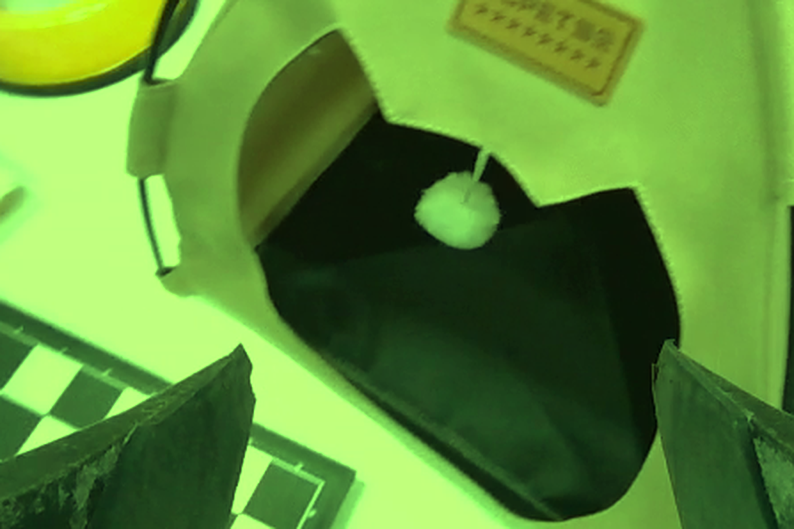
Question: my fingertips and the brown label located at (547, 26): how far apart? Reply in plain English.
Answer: About 14.4 centimeters straight-line.

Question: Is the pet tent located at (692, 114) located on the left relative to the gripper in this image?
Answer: nope

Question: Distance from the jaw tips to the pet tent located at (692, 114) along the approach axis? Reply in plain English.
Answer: Roughly 10.3 centimeters ahead of the tips.

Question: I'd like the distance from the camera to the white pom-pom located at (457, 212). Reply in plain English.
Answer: The white pom-pom located at (457, 212) sits about 35.9 centimeters away.

